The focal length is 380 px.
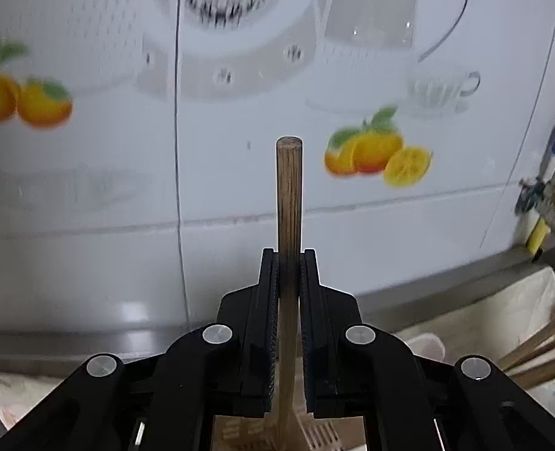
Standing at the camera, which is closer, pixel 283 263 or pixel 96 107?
pixel 283 263

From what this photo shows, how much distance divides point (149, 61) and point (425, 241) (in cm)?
29.6

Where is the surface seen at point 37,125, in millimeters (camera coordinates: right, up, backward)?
(-139, 51, -177)

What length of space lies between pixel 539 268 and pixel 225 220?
483 millimetres

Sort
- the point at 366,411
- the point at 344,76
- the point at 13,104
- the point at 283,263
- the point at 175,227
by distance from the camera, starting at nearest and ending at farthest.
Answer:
the point at 366,411
the point at 283,263
the point at 13,104
the point at 344,76
the point at 175,227

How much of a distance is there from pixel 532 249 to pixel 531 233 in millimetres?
23

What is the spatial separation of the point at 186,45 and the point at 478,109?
0.24 meters

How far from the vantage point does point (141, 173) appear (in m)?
0.22

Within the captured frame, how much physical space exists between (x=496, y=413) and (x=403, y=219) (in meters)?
0.28

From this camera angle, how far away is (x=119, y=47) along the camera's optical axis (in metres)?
0.17

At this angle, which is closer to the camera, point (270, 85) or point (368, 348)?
point (368, 348)

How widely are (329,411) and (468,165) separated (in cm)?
29.9

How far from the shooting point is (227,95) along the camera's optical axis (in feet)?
0.67

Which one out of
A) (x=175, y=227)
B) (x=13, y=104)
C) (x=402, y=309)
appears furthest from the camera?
(x=402, y=309)

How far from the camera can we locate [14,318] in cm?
25.9

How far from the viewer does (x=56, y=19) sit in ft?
0.48

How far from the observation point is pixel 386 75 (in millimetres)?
226

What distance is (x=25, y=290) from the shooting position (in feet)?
0.80

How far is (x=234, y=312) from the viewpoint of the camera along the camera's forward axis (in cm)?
9.7

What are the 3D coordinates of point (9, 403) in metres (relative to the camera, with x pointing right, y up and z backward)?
(-0.244, -0.177, -0.251)

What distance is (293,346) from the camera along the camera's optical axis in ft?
0.42

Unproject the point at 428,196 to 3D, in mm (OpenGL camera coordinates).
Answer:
(134, 23, -313)

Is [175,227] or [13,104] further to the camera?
[175,227]
